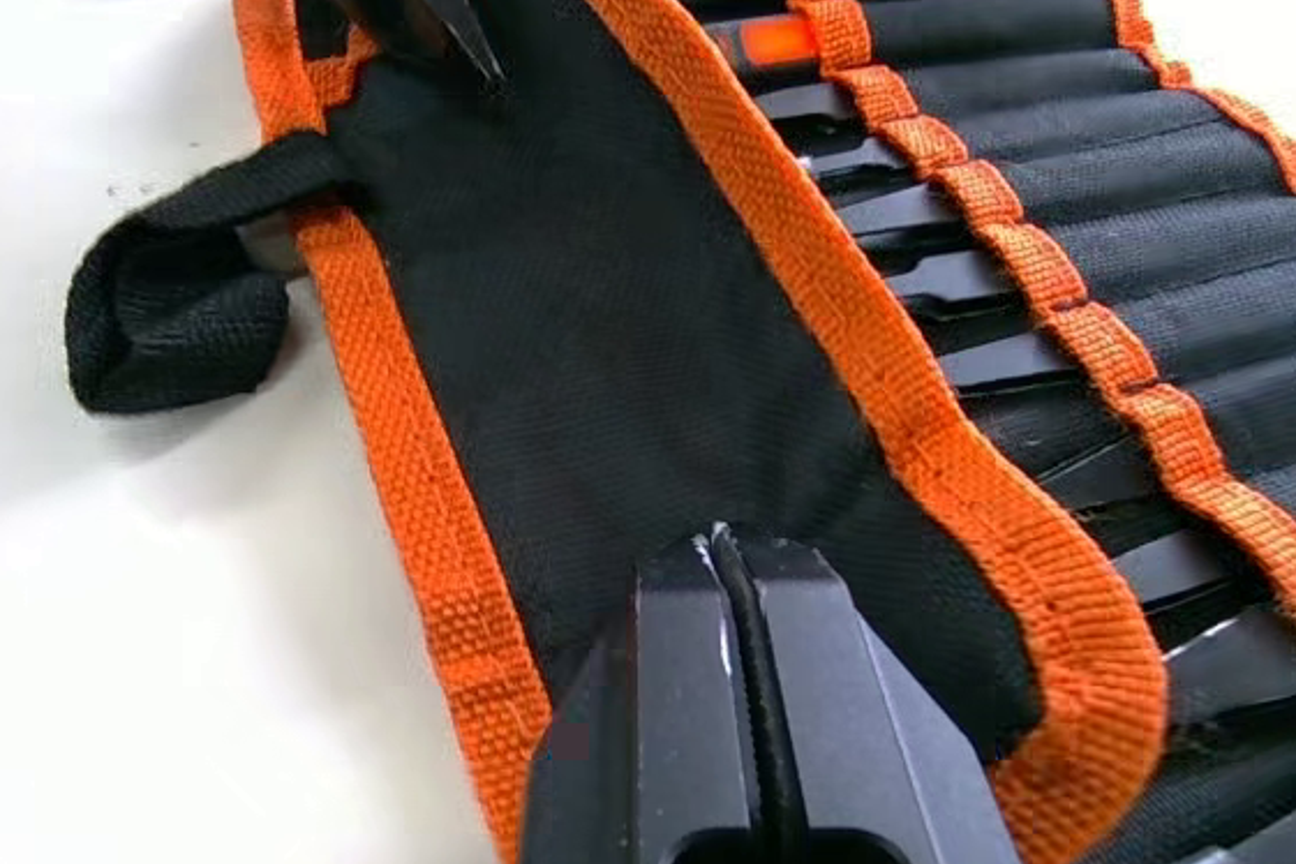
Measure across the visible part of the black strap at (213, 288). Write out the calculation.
Actual size ≈ 2.8 cm
Opposite edges: (167, 196), (260, 382)
Apparent size = √((260 − 167)² + (382 − 196)²) = 208 px
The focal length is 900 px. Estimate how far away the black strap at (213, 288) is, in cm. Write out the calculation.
Depth = focal length × actual size / apparent size = 900 × 2.8 / 208 = 12.1 cm
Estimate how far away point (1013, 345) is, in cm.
11.4
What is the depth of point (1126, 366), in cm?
11.2
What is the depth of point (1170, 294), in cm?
12.3
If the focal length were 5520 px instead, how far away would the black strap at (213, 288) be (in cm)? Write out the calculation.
Depth = focal length × actual size / apparent size = 5520 × 2.8 / 208 = 74.3 cm
